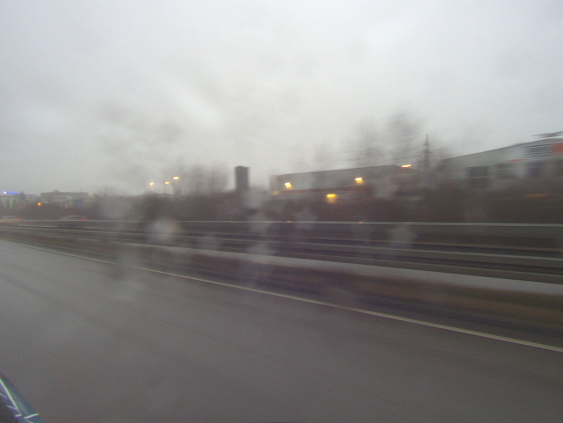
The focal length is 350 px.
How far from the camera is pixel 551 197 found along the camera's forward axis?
16387mm

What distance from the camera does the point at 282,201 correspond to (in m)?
33.4

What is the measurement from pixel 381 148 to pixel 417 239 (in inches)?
835

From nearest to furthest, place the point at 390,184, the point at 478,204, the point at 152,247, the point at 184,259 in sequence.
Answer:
the point at 184,259 < the point at 152,247 < the point at 478,204 < the point at 390,184

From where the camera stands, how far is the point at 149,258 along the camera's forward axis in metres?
11.0

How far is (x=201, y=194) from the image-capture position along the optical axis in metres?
32.7

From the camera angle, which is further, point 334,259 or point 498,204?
point 498,204

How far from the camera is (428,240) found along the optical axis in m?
6.06

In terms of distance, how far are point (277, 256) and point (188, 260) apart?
3.78 m

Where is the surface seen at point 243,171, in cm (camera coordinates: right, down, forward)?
(-749, -758, 6939)

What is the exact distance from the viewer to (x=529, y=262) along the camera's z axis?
15.3 feet

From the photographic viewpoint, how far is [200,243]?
31.2 feet

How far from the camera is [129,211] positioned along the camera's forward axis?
43.8m

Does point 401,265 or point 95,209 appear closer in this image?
point 401,265

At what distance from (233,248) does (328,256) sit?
275 centimetres

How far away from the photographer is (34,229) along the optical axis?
21.1 m

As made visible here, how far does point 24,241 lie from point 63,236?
5.72m

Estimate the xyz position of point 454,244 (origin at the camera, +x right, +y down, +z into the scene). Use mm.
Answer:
(2917, 544, 5937)

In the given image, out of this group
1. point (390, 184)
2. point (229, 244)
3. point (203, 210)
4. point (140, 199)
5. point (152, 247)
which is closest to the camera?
point (229, 244)

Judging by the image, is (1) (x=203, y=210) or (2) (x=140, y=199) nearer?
(1) (x=203, y=210)

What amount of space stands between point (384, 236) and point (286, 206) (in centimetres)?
2224

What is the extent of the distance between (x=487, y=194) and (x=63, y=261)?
21.7 metres

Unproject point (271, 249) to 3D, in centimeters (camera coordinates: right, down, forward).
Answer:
(-22, 82, 777)
